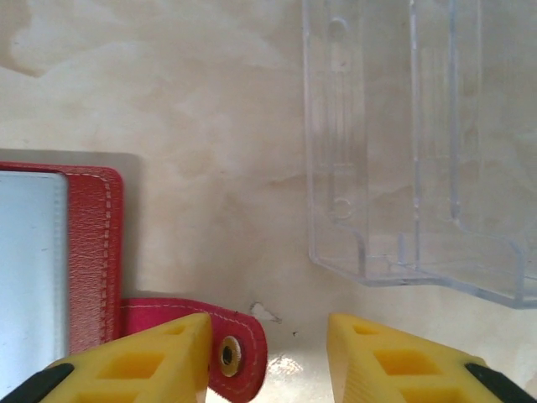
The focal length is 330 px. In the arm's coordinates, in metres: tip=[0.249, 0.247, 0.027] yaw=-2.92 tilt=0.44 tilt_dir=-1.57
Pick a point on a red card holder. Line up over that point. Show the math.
Red card holder: at (96, 186)
Spot straight below the gripper: (269, 325)
Offset right in the image ≈ -0.049 m
Offset up in the image ≈ 0.041 m
Image right, in the arm's axes = (cos(yaw), sin(yaw)) = (cos(-2.92), sin(-2.92)) = (-0.976, -0.220)
Image up, in the arm's axes = (-sin(yaw), cos(yaw)) = (0.220, -0.976)
Move = offset right × image right + offset up × image up = -0.049 × (-0.976, -0.220) + 0.041 × (0.220, -0.976) = (0.057, -0.029) m
Goal = tip + move = (0.249, 0.247) + (0.057, -0.029) = (0.306, 0.218) m
Distance to move = √(0.057² + (-0.029)²) = 0.064 m
Lined up to begin with (within 0.02 m)? 0.064 ≥ 0.02, so no
